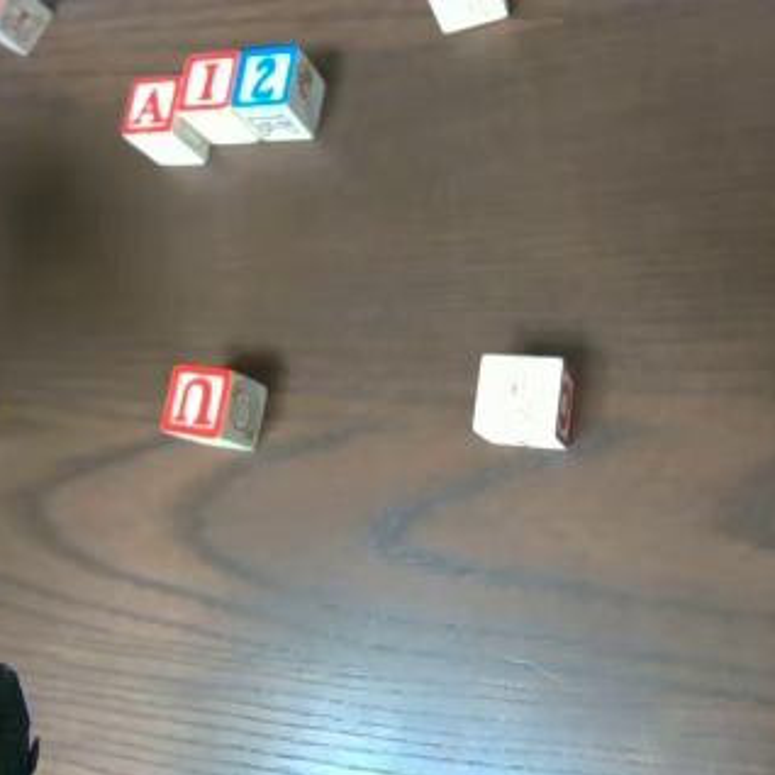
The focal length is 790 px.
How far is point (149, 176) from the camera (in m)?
0.405
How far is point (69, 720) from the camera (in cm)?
36.2
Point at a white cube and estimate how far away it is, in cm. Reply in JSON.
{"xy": [522, 410], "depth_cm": 28.3}
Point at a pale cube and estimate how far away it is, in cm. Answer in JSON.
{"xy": [279, 93], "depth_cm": 34.6}
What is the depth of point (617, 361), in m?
0.304
